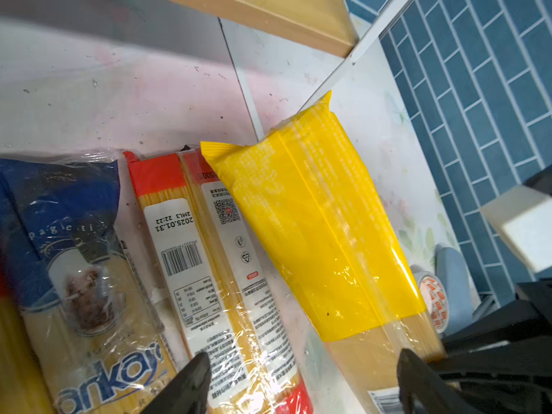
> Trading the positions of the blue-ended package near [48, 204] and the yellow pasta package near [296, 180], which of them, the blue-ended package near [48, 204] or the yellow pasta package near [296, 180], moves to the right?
The blue-ended package.
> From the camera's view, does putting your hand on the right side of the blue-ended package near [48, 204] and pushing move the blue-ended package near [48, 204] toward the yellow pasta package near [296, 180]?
No.
